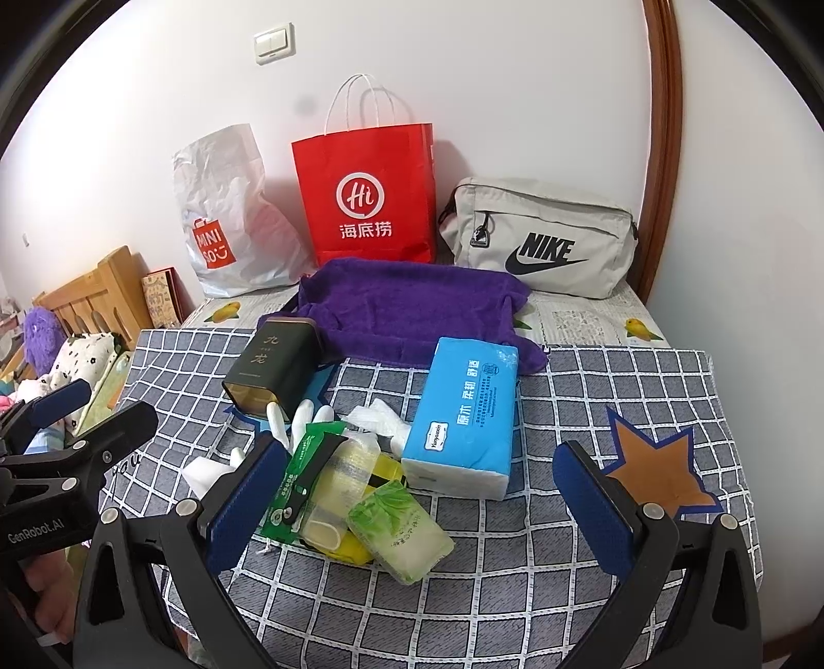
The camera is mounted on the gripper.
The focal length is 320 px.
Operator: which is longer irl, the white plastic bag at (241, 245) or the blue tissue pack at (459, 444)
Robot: The white plastic bag.
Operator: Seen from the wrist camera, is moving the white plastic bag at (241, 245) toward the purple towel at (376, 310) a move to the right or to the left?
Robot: Right.
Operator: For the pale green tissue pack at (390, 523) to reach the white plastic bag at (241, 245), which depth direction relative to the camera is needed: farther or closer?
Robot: Farther.
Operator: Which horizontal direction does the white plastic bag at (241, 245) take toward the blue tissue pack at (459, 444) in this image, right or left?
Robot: Right.
